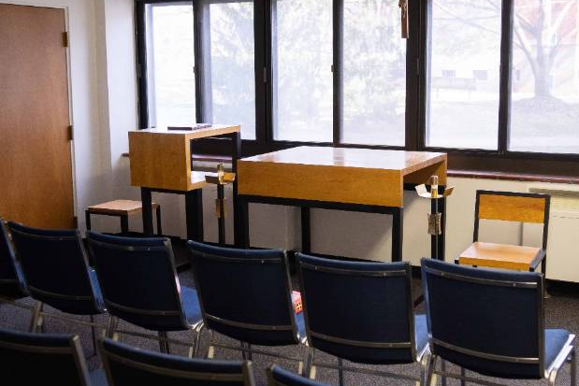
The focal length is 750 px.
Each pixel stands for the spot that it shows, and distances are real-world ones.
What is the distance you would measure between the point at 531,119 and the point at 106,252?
11.3ft

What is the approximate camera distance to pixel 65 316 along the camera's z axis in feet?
14.5

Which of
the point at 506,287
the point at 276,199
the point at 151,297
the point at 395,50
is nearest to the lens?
the point at 506,287

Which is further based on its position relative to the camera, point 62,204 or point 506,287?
point 62,204

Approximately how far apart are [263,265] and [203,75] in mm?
4139

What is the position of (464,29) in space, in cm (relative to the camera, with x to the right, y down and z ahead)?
(135, -127, 567)

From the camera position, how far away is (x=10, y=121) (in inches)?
246

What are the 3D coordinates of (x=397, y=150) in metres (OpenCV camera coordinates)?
(0.81, -0.32, 5.59)

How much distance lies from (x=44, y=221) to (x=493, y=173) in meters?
3.84

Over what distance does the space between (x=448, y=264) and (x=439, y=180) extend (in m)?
2.50

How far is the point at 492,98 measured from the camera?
5.64 m

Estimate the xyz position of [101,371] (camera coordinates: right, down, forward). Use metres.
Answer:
(-0.72, 0.69, 2.95)

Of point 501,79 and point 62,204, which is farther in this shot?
point 62,204

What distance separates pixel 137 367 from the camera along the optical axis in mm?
2080

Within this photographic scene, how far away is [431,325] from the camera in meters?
3.02

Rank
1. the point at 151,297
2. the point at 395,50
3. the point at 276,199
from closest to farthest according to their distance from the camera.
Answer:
the point at 151,297
the point at 276,199
the point at 395,50

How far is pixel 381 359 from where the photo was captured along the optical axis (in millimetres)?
3034

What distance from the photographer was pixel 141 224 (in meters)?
7.22

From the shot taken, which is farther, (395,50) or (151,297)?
(395,50)

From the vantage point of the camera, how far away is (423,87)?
19.1 ft

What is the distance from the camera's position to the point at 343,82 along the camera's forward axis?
6221mm

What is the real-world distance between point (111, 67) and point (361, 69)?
2.37 m

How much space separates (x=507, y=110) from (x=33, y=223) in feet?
13.3
